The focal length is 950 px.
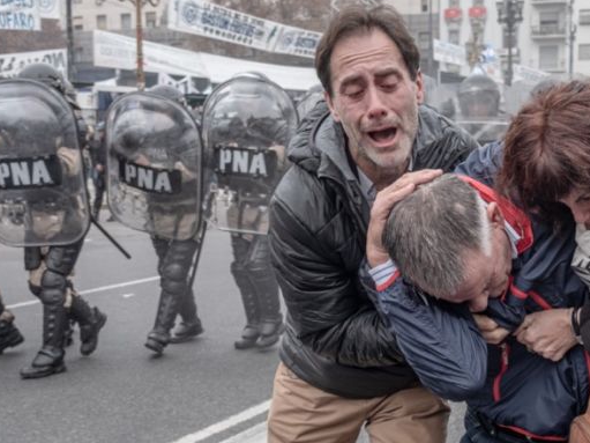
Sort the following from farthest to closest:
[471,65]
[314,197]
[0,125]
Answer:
[471,65], [0,125], [314,197]

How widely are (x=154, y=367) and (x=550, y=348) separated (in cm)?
485

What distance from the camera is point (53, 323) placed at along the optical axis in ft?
21.0

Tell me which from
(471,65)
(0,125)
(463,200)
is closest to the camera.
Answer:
(463,200)

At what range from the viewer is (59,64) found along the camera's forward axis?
17.8m

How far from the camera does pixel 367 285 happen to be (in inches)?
90.5

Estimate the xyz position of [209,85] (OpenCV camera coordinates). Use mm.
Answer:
(-2029, -3286, 23510)

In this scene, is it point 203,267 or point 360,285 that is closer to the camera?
point 360,285

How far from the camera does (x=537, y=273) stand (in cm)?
199

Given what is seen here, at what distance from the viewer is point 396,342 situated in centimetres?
225

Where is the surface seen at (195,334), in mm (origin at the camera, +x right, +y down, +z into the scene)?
(-755, 873, 7464)

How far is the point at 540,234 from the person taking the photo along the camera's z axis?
1.99m

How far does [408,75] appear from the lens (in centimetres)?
246

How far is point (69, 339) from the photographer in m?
6.94

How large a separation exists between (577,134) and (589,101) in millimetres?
88

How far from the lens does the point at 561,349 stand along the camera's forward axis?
1945mm

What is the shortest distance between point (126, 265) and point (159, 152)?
5.56 metres

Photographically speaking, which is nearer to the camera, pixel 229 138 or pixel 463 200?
pixel 463 200

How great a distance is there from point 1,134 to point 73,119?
440mm

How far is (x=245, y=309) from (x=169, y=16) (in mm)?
15980

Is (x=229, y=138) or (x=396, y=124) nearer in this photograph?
(x=396, y=124)

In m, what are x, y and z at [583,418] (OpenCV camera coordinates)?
(0.60, 0.41, 1.93)

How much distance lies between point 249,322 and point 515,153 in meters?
5.39
